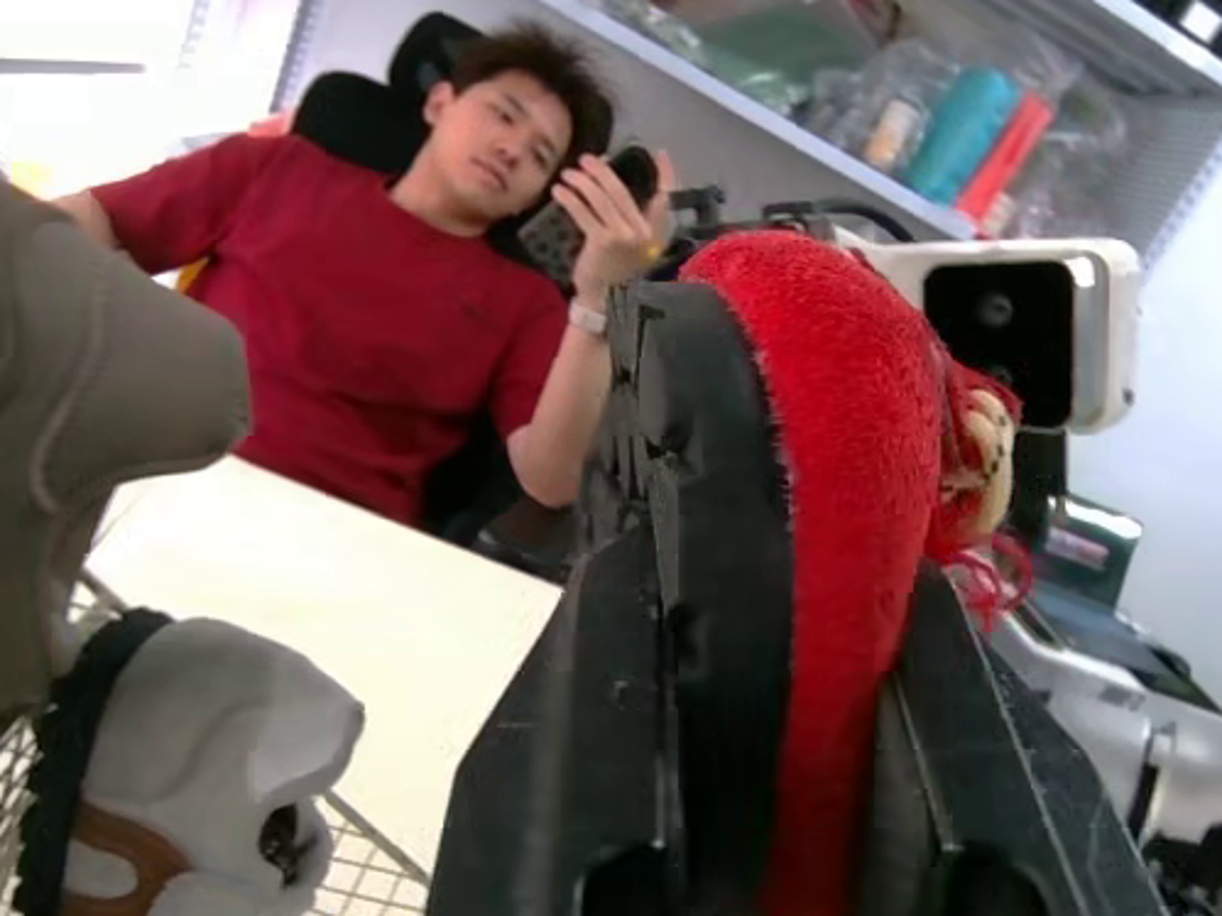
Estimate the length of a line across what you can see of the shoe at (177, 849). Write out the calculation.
Physical size ≈ 6.7 cm
Opposite edges: (30, 815), (319, 882)
Size in pixels = √((319 − 30)² + (882 − 815)²) = 297 px
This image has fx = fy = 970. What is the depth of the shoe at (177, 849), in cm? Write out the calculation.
Distance from the camera = focal length × physical size ÷ size in pixels = 970 × 6.7 ÷ 297 = 21.9 cm
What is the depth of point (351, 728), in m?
0.232
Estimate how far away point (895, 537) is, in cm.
6.9
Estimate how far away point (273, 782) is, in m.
0.214
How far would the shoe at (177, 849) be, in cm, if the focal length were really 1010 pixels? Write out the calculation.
Distance from the camera = focal length × physical size ÷ size in pixels = 1010 × 6.7 ÷ 297 = 22.8 cm
